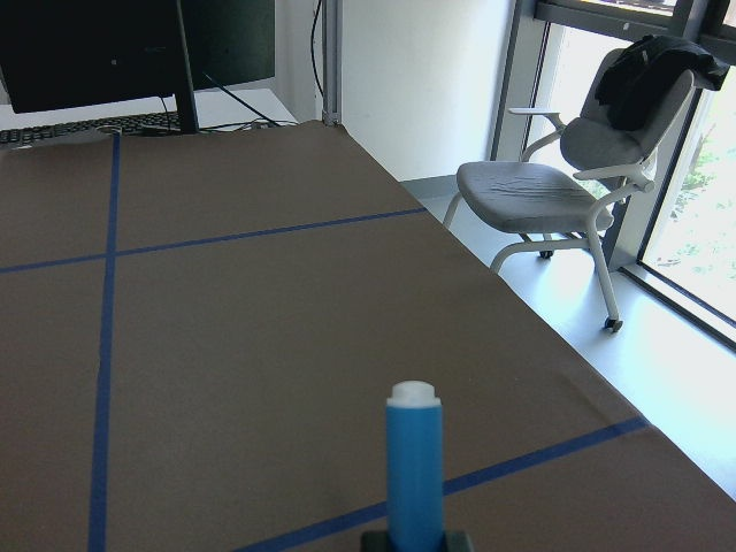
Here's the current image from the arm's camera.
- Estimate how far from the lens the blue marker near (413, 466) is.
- Roughly 15.3 centimeters
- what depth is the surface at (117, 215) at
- Roughly 68.7 centimeters
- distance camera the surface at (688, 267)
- Roughly 213.3 centimeters
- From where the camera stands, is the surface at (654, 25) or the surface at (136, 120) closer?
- The surface at (136, 120)
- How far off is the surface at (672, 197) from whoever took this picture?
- Roughly 213.3 centimeters
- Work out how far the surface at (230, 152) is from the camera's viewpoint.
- Roughly 88.9 centimeters
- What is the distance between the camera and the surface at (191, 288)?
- Roughly 55.8 centimeters
